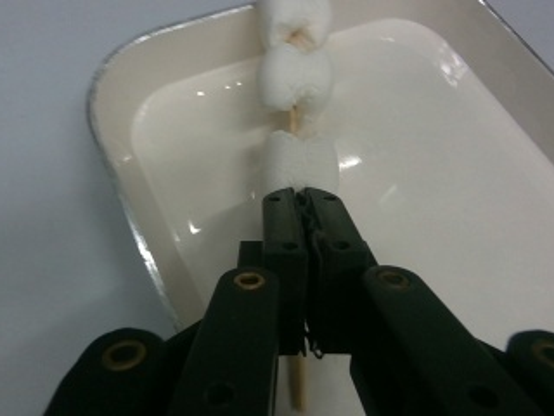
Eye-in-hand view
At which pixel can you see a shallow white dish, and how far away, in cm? <127, 196>, 9.5 centimeters
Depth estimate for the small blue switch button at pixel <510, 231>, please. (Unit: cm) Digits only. Not in this picture
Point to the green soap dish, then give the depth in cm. Not visible
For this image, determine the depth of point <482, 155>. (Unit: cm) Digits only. 13.9
